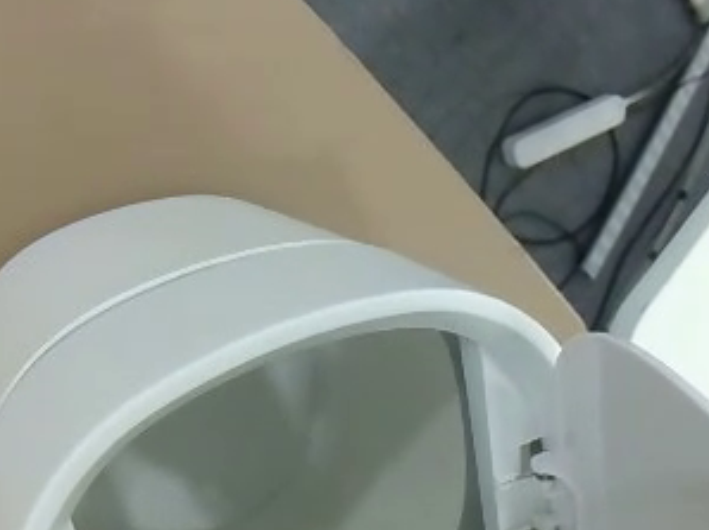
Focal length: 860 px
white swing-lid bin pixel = [129, 350]
